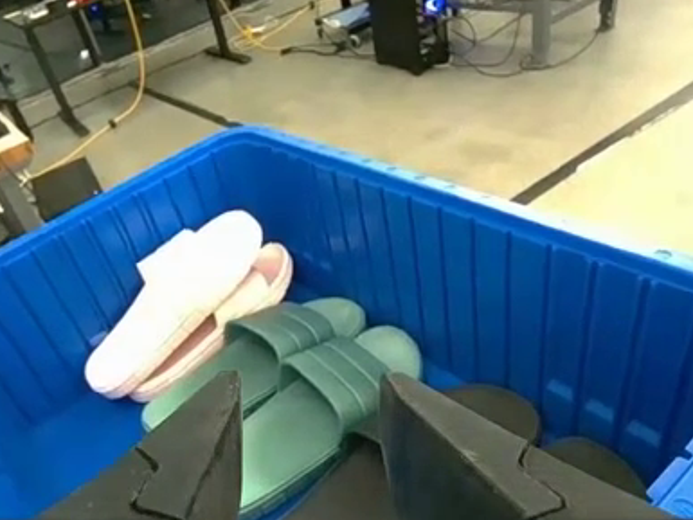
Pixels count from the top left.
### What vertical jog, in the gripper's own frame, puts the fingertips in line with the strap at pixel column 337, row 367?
18.2 cm down

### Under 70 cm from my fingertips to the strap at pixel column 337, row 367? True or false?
true

